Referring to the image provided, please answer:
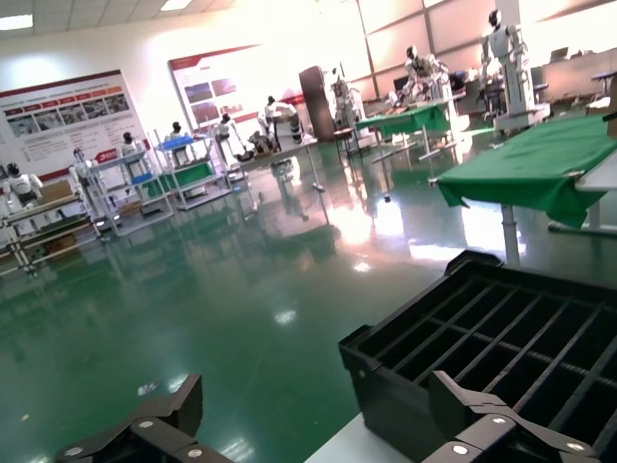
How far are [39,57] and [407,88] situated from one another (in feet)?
18.376

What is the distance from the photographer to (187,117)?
22.687 feet

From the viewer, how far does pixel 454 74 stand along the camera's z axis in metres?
6.485

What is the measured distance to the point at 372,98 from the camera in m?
7.924

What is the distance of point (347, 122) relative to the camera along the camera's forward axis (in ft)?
21.157

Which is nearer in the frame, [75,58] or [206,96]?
[75,58]

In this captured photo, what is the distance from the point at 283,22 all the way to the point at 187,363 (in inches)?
276.34

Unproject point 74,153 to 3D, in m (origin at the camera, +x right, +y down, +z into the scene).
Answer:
(-3.704, -1.234, 6.103)

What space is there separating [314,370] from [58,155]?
235.55 inches

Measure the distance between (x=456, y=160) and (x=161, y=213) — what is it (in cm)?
453.1

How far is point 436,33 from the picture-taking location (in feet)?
22.134

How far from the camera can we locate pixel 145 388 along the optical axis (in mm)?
2194

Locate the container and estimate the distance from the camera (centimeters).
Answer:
(506, 340), 55.3 centimeters

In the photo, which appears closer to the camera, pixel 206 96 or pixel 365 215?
pixel 365 215

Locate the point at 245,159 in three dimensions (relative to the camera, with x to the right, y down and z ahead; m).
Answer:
(-0.757, -0.865, 4.708)

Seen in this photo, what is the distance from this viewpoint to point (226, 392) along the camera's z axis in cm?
197.9

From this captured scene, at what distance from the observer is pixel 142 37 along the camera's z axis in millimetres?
6390

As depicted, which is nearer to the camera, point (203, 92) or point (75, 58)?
point (75, 58)
